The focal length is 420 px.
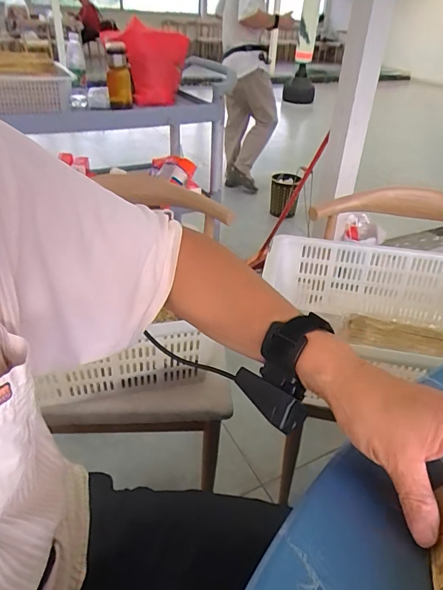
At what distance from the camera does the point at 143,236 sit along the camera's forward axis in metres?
0.386

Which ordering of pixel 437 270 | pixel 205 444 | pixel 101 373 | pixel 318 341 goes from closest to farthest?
pixel 318 341 → pixel 101 373 → pixel 205 444 → pixel 437 270

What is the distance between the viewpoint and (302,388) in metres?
0.371

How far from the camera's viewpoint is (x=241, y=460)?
1.197m

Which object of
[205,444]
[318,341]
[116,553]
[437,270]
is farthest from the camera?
[437,270]

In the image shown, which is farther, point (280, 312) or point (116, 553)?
point (116, 553)

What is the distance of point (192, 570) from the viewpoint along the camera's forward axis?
1.655 ft

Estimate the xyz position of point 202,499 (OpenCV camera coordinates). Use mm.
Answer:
(-25, 279, 575)

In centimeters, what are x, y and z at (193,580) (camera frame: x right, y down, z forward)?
(-3.3, 33.7, 49.6)

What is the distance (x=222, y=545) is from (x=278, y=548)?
0.279 m

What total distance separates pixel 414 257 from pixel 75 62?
4.803 ft

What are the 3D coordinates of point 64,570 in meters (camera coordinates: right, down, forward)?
(-0.145, 0.256, 0.392)

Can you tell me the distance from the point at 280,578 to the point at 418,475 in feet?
0.382

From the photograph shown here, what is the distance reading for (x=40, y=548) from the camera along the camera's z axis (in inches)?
13.24

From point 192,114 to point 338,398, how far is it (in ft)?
5.030

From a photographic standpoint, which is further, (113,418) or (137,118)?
(137,118)

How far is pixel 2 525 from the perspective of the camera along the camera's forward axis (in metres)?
0.311

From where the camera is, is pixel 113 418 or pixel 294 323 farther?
pixel 113 418

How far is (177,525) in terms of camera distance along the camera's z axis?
1.783 ft

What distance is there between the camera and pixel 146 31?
1707 millimetres

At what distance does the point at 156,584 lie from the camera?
48.8 centimetres

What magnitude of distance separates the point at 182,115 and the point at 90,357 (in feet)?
4.609

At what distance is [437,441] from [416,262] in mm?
761
